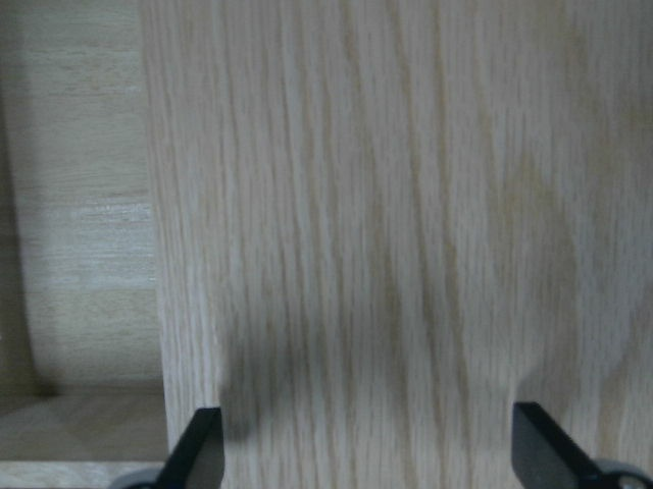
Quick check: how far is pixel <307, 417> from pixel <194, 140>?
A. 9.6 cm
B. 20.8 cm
A. 9.6 cm
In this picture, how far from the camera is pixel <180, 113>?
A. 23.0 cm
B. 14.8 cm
B. 14.8 cm
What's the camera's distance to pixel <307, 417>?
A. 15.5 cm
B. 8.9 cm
A. 15.5 cm
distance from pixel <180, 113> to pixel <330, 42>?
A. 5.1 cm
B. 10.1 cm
A. 5.1 cm
